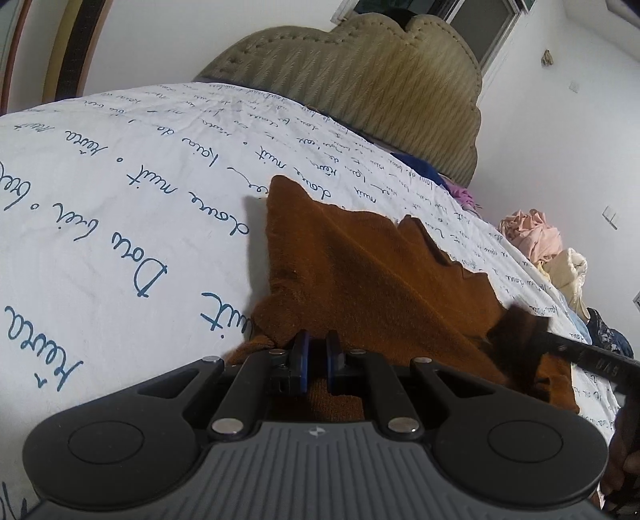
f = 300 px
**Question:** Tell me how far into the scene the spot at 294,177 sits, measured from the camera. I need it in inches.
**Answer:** 11.7 in, roughly.

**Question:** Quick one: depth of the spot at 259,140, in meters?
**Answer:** The depth is 0.312 m.

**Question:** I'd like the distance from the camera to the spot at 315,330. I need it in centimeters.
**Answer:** That's 14.9 cm.

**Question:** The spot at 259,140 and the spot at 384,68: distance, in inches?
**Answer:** Estimated: 44.4 in.

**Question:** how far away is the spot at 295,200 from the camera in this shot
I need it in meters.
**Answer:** I'd say 0.206 m.

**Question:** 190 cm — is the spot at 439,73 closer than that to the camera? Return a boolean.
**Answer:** True

